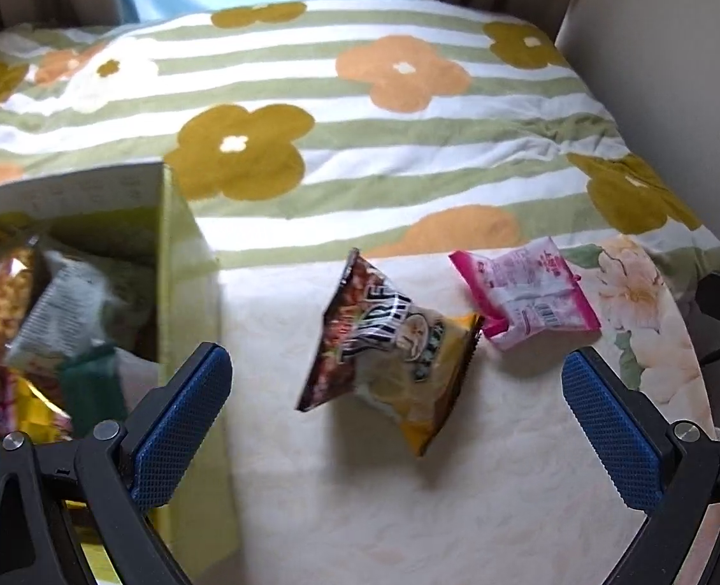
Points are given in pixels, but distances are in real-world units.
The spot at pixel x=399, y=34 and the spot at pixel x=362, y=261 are 814 millimetres apart.
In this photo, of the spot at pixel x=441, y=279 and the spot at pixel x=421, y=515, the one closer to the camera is the spot at pixel x=421, y=515.
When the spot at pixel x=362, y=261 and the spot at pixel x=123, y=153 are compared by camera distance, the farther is the spot at pixel x=123, y=153.
